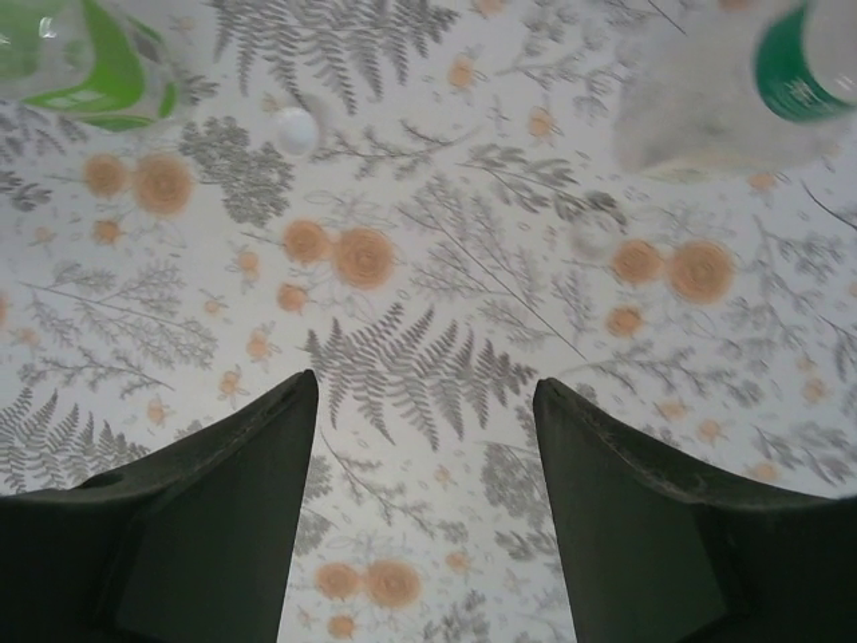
Query: So how far away from us is the green bottle seen at 94,62 in this picture? Round it.
Result: Looks like 25cm.
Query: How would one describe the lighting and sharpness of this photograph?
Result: The lighting is dim and the image is somewhat soft and blurry.
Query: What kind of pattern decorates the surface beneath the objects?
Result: Grey ferns and orange flowers
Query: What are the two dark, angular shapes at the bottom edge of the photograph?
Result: The gripper's fingers
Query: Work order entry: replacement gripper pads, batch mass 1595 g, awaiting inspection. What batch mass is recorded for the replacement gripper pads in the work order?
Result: The recorded batch mass is 1595 g.
